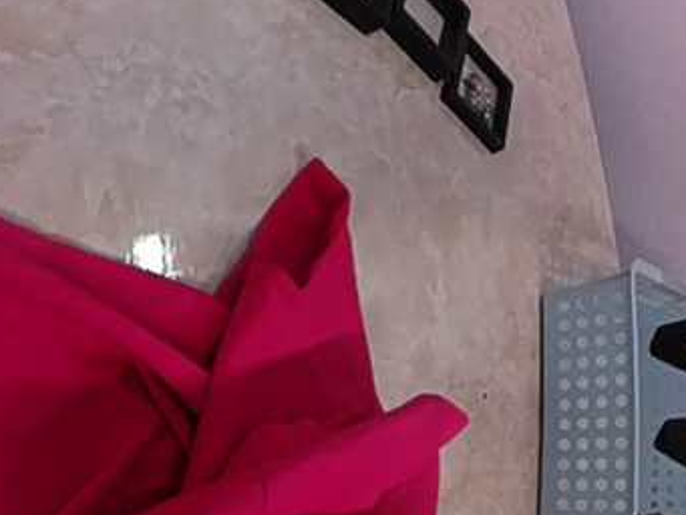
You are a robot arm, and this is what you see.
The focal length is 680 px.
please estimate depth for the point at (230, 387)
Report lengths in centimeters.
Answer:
Approximately 29 cm.
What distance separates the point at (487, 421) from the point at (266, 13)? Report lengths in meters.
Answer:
~0.30 m
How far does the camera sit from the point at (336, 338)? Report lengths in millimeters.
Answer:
It's 345 mm away.
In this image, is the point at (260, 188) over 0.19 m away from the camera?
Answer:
Yep.
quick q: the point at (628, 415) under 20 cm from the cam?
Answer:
Nope.
